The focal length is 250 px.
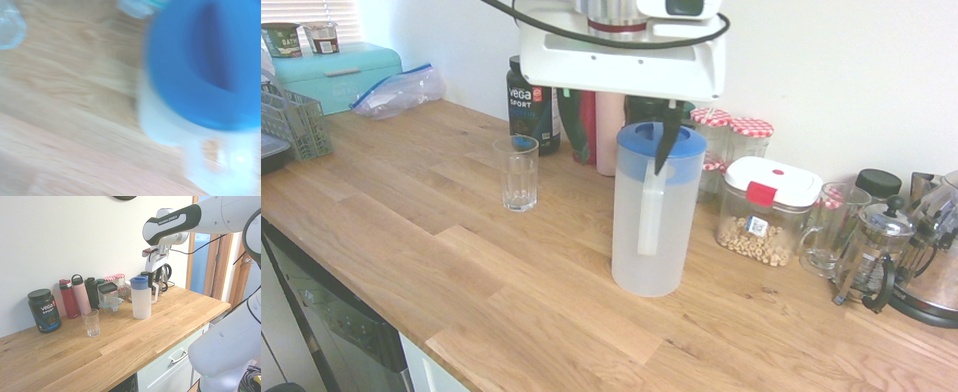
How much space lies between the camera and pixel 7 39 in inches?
16.82

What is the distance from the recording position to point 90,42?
1.407ft

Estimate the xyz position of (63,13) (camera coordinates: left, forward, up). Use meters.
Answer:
(0.118, 0.439, 0.145)

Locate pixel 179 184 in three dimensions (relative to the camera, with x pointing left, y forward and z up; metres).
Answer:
(-0.074, 0.382, -0.136)

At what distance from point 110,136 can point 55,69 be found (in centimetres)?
14.8

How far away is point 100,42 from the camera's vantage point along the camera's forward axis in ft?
1.407

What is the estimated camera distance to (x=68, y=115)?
40.2 centimetres

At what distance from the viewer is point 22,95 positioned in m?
0.409

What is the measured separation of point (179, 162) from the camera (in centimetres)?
38.8

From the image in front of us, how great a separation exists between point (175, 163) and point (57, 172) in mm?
182

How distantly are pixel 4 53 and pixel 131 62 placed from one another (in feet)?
0.707

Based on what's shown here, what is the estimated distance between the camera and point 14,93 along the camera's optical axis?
40.9cm

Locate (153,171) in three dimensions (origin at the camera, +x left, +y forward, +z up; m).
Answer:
(-0.034, 0.385, -0.118)

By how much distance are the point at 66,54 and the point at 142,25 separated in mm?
143

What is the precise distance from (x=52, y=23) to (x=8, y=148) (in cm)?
22.0

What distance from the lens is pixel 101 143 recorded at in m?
0.393

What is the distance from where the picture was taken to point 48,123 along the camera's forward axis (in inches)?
15.72

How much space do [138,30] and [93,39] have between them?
8.1cm
